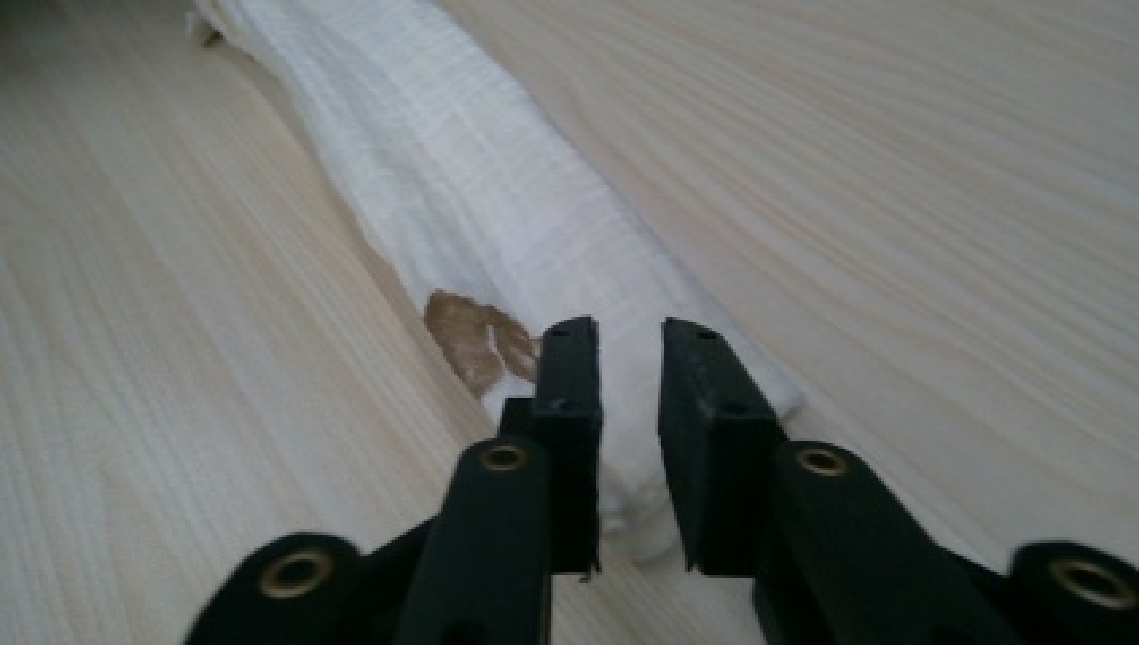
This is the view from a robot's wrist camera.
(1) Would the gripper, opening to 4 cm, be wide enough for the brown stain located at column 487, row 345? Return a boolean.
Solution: true
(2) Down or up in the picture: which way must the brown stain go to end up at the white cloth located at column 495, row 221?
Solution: up
